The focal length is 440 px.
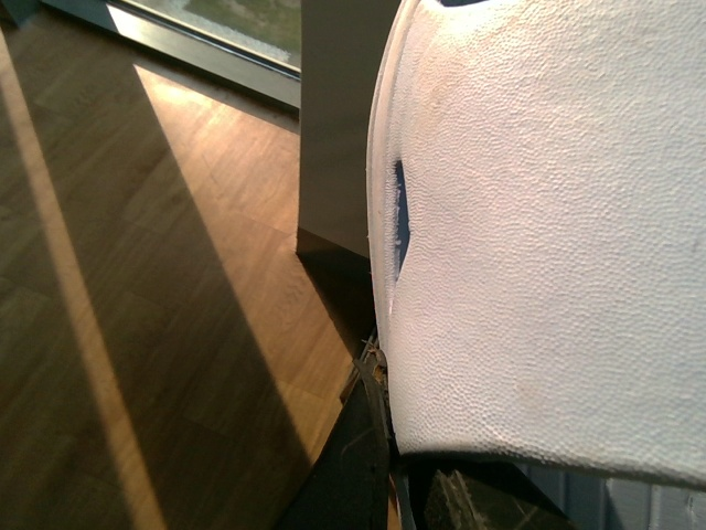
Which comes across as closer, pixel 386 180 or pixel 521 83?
pixel 521 83

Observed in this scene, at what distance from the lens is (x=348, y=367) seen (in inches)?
30.07

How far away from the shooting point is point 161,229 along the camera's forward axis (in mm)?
817

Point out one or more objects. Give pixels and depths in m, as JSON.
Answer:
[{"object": "light blue slipper", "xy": [551, 244], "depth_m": 0.059}]

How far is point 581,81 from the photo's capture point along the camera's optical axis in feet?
0.202

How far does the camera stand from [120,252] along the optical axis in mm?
788

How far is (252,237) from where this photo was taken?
836 millimetres

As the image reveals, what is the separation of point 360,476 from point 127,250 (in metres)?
0.838

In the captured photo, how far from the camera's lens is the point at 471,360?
6.4 centimetres

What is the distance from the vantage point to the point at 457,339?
0.066 m

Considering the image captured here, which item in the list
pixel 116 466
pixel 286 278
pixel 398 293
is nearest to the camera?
pixel 398 293

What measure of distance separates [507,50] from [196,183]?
87.0 cm

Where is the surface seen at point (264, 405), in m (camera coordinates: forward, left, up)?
(0.719, 0.144, -0.220)

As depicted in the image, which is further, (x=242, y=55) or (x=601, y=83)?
(x=242, y=55)

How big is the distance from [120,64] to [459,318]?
111.6 cm

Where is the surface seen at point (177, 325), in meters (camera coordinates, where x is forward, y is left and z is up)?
(0.750, 0.299, -0.092)

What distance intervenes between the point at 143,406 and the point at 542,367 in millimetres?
756

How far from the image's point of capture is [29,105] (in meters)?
0.882
